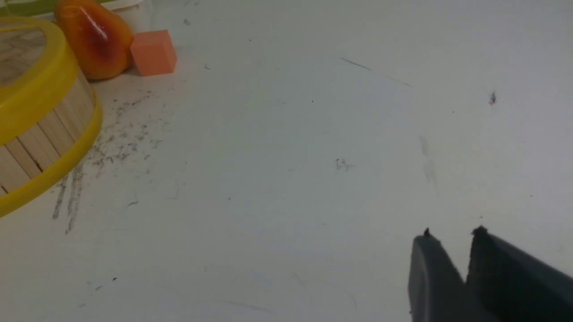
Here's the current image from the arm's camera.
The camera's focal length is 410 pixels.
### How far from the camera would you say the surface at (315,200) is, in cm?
28.9 centimeters.

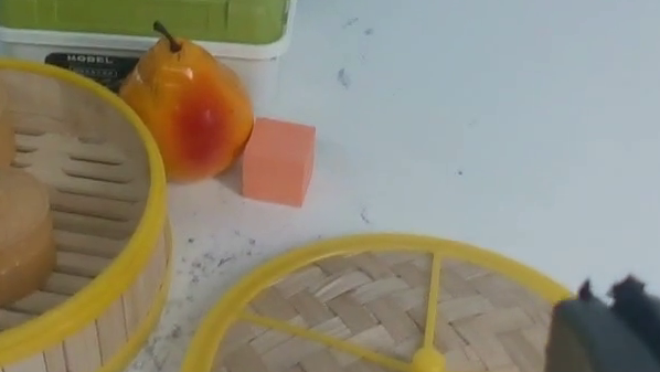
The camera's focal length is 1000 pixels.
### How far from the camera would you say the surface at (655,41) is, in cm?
72.2 centimeters.

